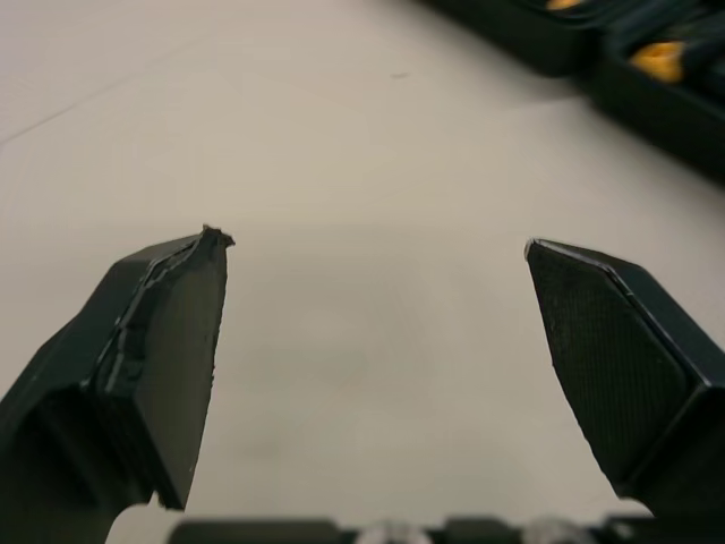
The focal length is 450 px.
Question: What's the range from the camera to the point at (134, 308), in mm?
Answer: 62 millimetres

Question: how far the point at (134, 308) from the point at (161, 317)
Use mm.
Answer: 4 millimetres

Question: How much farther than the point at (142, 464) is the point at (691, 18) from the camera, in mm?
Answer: 145 millimetres

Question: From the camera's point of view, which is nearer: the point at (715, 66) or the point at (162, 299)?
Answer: the point at (162, 299)

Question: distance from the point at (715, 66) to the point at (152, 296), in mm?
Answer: 241 millimetres

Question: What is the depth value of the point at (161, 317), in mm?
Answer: 63 millimetres

